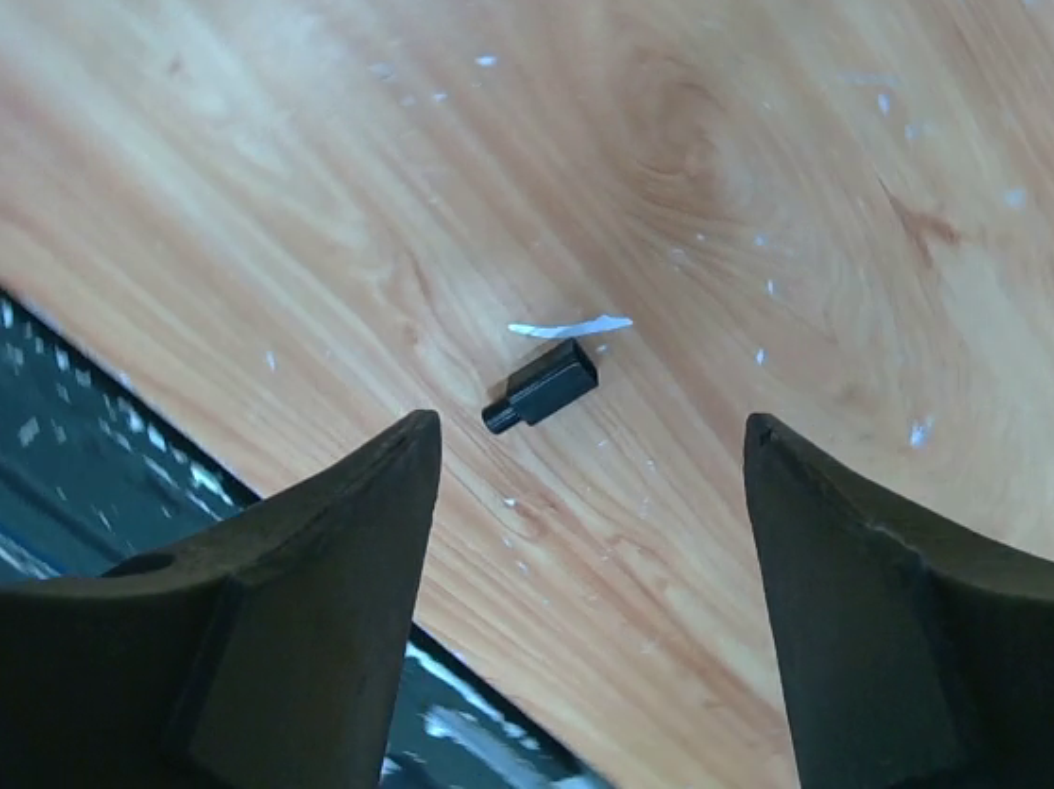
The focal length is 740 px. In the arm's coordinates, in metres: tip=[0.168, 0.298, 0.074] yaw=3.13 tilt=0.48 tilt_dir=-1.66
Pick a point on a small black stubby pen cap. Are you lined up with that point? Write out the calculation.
Small black stubby pen cap: pixel (561, 374)
Spot straight below the gripper: (565, 319)
Gap right in the image ≈ -0.001 m
Gap up in the image ≈ -0.011 m
Image right, in the arm's axes = (cos(yaw), sin(yaw)) = (cos(3.13), sin(3.13)) = (-1.000, 0.012)
Image up, in the arm's axes = (-sin(yaw), cos(yaw)) = (-0.012, -1.000)
Move = gap right × image right + gap up × image up = -0.001 × (-1.000, 0.012) + (-0.011) × (-0.012, -1.000) = (0.001, 0.011) m
Goal = tip + move = (0.168, 0.298) + (0.001, 0.011) = (0.169, 0.309) m
Length of the move = √(0.001² + 0.011²) = 0.011 m
Lined up (within 0.02 m)? 0.011 < 0.02, so yes
